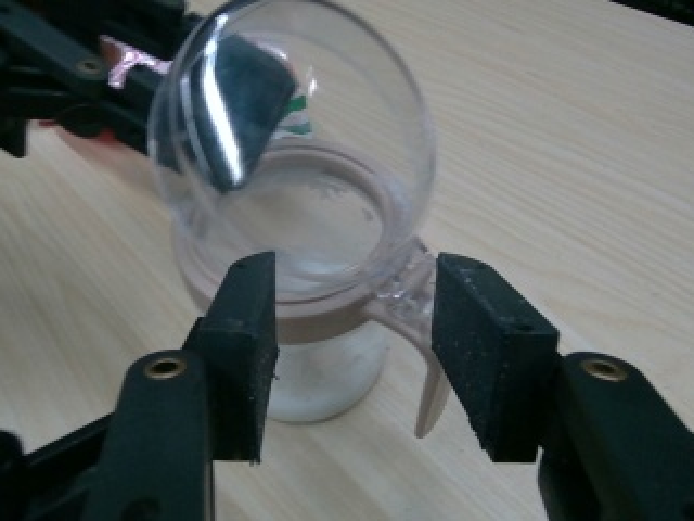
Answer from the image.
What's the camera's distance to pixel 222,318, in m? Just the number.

0.074

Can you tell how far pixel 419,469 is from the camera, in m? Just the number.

0.196

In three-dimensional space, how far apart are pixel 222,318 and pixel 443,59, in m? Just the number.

0.377

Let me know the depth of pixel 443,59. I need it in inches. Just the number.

15.5

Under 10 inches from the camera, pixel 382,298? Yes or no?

yes

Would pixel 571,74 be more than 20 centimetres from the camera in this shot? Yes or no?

yes

